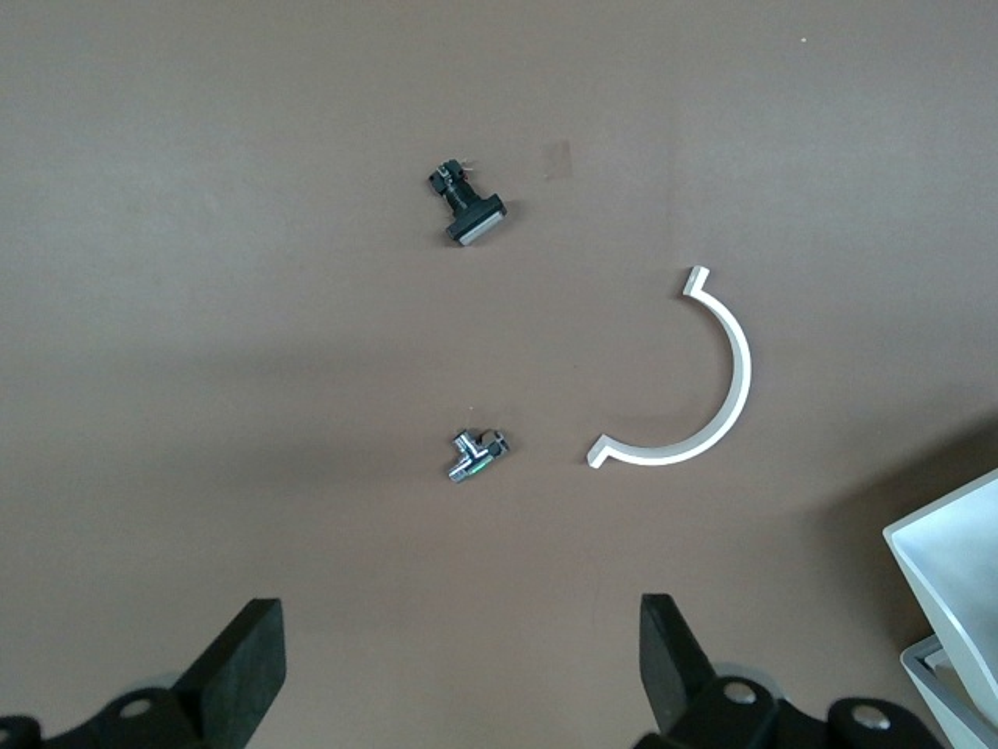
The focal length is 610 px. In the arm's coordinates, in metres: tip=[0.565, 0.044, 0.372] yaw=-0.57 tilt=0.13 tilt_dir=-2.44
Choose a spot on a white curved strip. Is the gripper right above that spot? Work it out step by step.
White curved strip: pixel (608, 448)
Going straight down, the gripper lands at: (508, 360)
Offset right in the image: about 0.088 m
Offset up in the image: about -0.078 m
Image right, in the arm's axes = (cos(yaw), sin(yaw)) = (cos(-0.57), sin(-0.57)) = (0.842, -0.540)
Image up, in the arm's axes = (-sin(yaw), cos(yaw)) = (0.540, 0.842)
Move = offset right * image right + offset up * image up = 0.088 * (0.842, -0.540) + (-0.078) * (0.540, 0.842) = (0.032, -0.113) m
New position = tip + move = (0.565, 0.044) + (0.032, -0.113) = (0.597, -0.069) m
Distance to move = sqrt(0.032^2 + (-0.113)^2) = 0.117 m
Lined up (within 0.02 m)? 0.117 >= 0.02, so no
